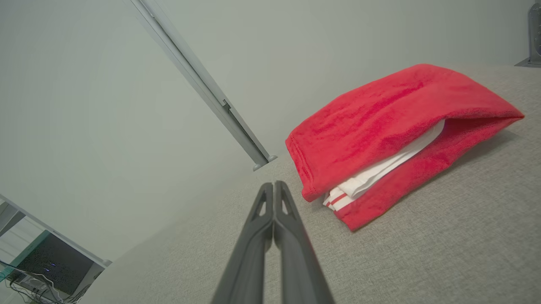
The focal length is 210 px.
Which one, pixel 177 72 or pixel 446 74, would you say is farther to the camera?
pixel 177 72

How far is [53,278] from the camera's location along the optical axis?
150.0cm

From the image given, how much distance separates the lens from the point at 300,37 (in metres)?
0.615

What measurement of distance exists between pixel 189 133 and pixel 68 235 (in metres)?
0.837

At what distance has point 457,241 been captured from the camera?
0.510ft

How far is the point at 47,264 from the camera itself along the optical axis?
1.507m

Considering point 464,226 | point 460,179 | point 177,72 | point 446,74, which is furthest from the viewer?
point 177,72

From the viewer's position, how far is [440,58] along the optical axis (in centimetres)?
64.7

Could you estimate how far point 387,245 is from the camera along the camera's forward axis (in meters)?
0.182

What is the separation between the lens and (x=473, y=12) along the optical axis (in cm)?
58.4

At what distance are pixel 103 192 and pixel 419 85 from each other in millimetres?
1085

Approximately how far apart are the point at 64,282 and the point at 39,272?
0.181 meters

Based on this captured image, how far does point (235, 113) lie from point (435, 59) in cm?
67.2

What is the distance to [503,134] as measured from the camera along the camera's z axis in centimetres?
19.5

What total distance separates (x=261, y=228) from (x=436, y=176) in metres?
0.212

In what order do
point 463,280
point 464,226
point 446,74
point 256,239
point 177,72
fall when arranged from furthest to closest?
1. point 177,72
2. point 446,74
3. point 464,226
4. point 463,280
5. point 256,239

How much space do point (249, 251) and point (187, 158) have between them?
2.616 ft

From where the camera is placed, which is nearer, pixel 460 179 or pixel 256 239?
pixel 256 239

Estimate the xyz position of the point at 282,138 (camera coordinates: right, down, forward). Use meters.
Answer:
(0.043, -0.111, 0.771)

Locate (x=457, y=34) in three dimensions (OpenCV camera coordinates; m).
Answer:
(0.582, -0.418, 0.614)

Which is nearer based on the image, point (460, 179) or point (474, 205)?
point (474, 205)

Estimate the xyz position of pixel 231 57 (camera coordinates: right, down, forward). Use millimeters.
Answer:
(-119, -342, 636)

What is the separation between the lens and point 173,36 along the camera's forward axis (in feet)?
1.987
